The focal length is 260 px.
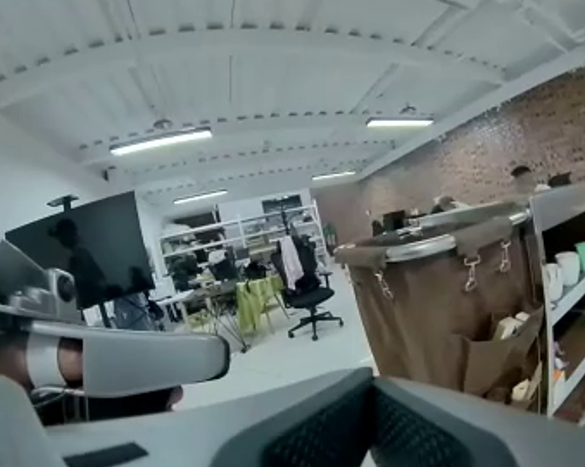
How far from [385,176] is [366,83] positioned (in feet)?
7.131

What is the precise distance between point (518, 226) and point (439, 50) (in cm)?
304.9

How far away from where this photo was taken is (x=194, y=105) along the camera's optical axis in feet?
10.025

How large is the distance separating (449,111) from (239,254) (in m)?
4.528

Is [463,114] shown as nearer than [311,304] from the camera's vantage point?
No

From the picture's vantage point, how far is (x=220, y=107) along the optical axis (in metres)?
3.222

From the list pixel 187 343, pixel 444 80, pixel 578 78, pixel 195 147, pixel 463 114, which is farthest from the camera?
pixel 195 147

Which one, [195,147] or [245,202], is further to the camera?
[245,202]

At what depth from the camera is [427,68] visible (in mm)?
2410

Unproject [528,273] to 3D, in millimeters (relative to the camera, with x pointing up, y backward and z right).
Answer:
(-86, -394, 489)

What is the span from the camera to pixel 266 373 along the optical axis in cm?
224.7

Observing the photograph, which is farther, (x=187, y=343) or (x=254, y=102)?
(x=254, y=102)

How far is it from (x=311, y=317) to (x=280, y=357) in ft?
2.003

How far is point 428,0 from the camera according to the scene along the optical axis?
157.5 centimetres

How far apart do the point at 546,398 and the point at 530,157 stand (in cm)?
352.2

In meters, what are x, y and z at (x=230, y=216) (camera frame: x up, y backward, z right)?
(0.323, -5.042, -1.175)

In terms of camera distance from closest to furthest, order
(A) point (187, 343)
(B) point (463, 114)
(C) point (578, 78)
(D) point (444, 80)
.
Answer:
(A) point (187, 343) → (C) point (578, 78) → (D) point (444, 80) → (B) point (463, 114)

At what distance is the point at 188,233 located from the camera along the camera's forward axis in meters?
5.016

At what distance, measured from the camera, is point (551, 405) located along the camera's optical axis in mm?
358

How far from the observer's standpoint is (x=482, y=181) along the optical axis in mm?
3289

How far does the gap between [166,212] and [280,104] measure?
318.1 cm

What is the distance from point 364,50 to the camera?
2.149 m

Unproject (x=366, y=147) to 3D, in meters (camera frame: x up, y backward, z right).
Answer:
(1.717, -4.809, 1.392)
